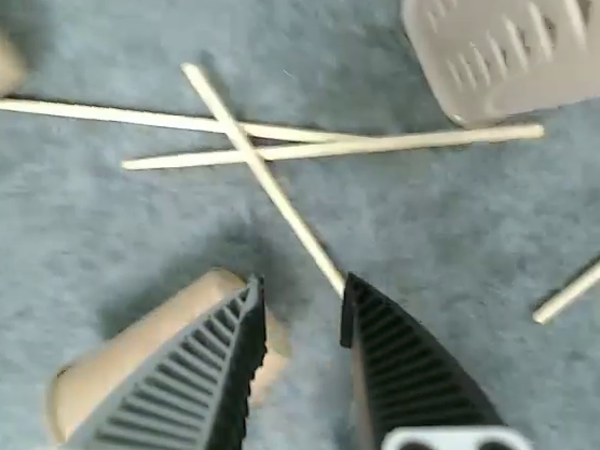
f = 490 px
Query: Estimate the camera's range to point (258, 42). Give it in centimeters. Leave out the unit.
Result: 21.0
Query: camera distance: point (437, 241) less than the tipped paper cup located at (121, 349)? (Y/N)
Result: N
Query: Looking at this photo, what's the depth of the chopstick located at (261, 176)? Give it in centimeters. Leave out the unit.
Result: 21.6
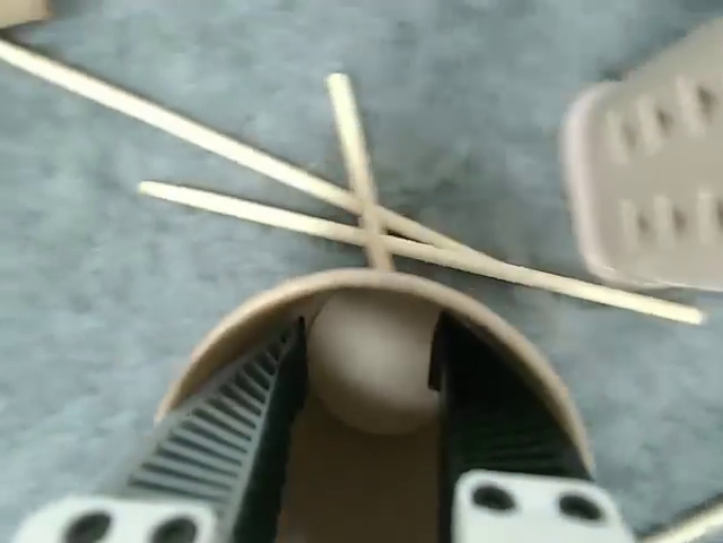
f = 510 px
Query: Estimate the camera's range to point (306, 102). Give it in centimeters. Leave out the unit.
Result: 15.7
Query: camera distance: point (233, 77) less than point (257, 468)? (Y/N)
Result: N
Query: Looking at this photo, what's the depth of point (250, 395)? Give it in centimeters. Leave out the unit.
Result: 10.2
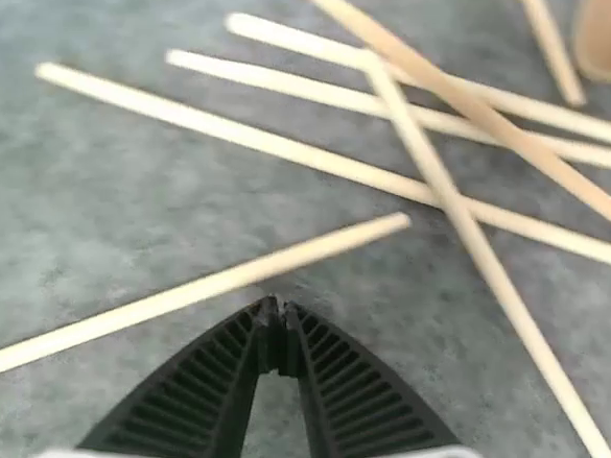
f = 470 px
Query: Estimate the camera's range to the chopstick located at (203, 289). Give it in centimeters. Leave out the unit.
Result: 13.5
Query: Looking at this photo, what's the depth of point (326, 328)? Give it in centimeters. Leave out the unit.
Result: 11.7
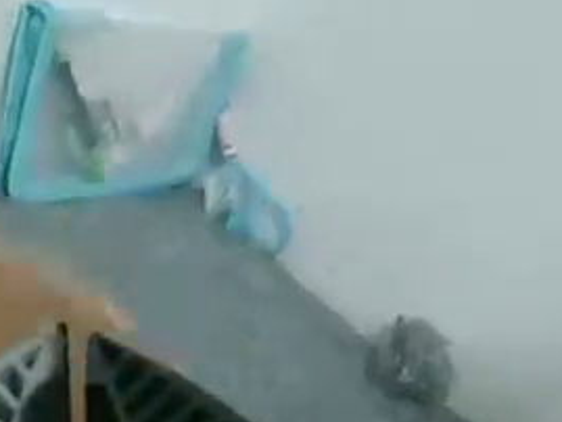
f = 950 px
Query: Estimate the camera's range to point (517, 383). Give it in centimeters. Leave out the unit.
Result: 62.0
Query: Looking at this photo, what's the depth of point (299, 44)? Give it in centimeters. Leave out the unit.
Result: 69.7
